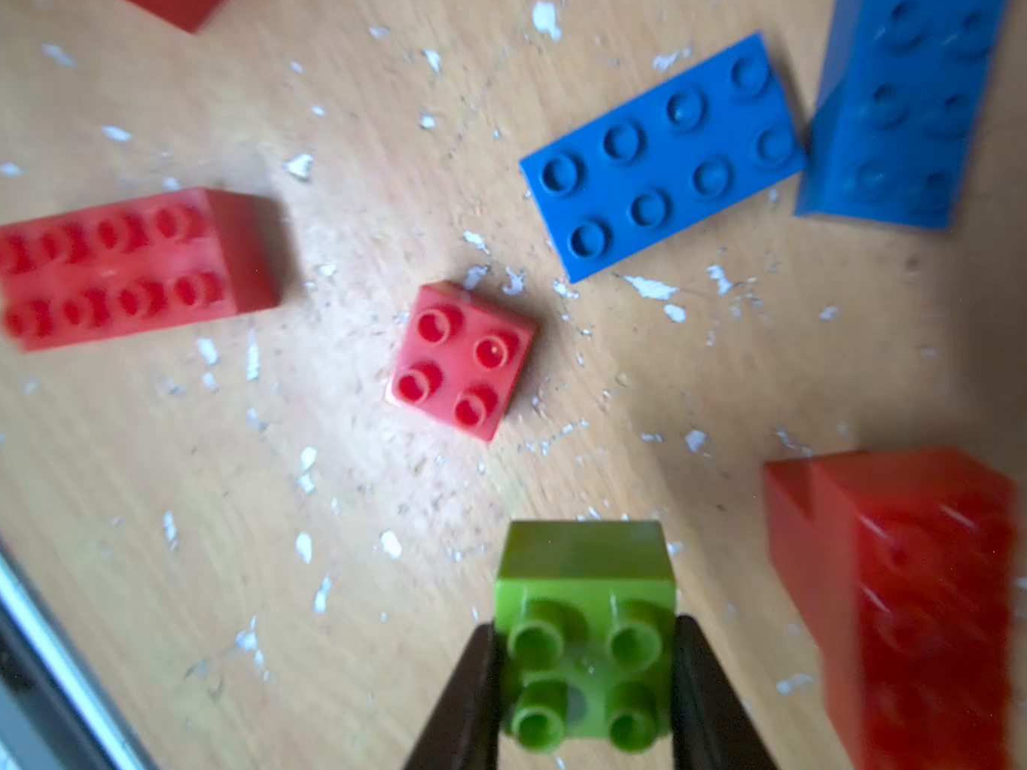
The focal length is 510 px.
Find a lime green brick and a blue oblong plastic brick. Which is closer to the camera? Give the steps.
Lime green brick: pixel (586, 576), depth ≈ 8.1 cm
Blue oblong plastic brick: pixel (687, 150), depth ≈ 12.2 cm
Compare the depths: 8.1 < 12.2
Answer: lime green brick
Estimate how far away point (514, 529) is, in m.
0.095
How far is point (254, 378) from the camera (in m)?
0.159
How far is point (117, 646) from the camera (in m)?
0.179
